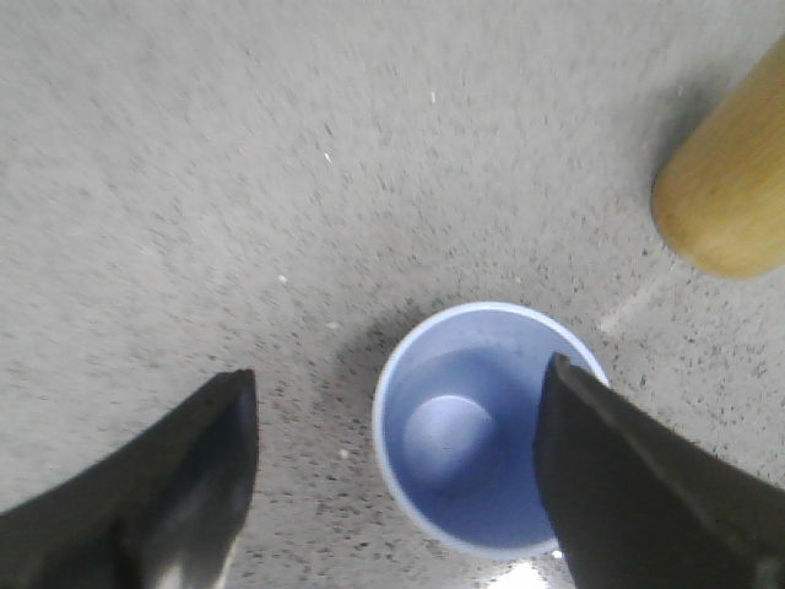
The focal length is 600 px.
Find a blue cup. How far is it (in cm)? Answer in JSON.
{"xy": [456, 404], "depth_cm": 29.4}
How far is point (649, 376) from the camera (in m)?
0.30
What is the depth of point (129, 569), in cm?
7.0
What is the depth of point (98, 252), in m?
0.31
